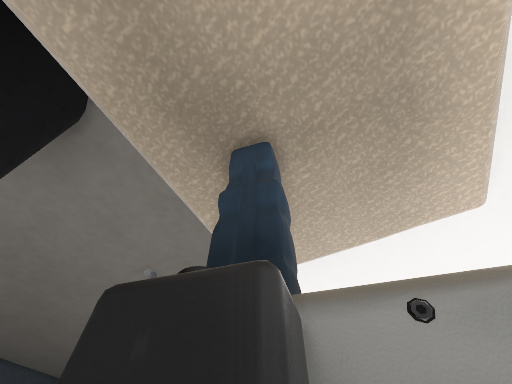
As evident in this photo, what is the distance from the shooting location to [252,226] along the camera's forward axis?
86 mm

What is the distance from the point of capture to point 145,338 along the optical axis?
3.3 cm

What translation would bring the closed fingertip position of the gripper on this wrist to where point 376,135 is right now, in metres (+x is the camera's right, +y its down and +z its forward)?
(0.062, -0.012, -0.007)

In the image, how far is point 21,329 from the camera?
6.866 feet

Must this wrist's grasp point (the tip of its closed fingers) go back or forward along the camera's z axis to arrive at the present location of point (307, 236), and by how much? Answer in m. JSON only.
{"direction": "forward", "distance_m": 0.039}

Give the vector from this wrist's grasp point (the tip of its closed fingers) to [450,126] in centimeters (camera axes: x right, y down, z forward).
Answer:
(9.9, -1.7, -0.9)

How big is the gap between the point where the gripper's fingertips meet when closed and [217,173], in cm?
2.5

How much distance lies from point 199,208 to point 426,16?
0.470 ft

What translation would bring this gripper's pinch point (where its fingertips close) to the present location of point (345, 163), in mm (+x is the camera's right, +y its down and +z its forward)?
(49, 1, 3)

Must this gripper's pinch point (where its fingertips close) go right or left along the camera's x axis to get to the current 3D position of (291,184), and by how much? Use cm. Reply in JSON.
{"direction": "right", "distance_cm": 2.0}

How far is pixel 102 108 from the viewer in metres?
0.117

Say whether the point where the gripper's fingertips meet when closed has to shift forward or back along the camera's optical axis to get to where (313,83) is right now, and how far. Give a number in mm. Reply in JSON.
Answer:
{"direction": "back", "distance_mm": 24}

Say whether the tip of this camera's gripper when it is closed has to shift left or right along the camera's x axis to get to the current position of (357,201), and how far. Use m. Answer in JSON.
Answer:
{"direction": "right", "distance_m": 0.063}

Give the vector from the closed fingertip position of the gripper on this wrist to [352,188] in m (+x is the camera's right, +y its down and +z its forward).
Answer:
(0.057, 0.015, 0.014)

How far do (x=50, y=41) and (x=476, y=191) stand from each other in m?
0.236

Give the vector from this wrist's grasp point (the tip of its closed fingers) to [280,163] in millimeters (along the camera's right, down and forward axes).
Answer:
(13, 1, 2)

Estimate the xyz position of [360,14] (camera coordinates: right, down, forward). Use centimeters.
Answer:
(4.1, -6.9, 9.7)

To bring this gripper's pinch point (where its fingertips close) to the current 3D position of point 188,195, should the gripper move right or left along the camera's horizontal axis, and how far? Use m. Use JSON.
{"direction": "left", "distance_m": 0.042}

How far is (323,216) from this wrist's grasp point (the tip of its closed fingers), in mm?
62

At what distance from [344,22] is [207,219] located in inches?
4.98
